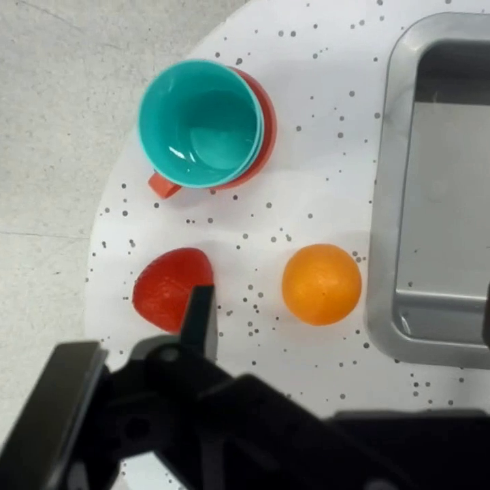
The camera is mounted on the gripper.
1. What does the round orange toy measure across, in inches?
1.5
2. Camera distance of the round orange toy, in inches?
9.7
